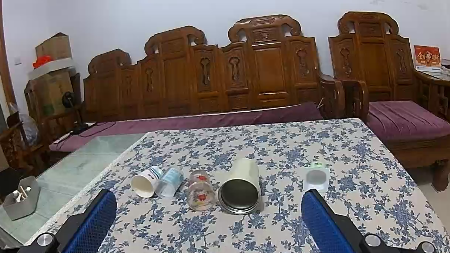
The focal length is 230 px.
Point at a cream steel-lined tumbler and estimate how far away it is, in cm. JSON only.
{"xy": [240, 187], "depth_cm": 47.5}
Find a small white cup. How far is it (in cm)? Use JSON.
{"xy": [315, 178], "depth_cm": 48.1}
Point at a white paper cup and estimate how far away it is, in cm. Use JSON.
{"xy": [146, 181], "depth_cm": 57.8}
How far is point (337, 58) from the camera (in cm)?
135.8
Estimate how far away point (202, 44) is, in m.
1.638
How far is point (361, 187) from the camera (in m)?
0.449
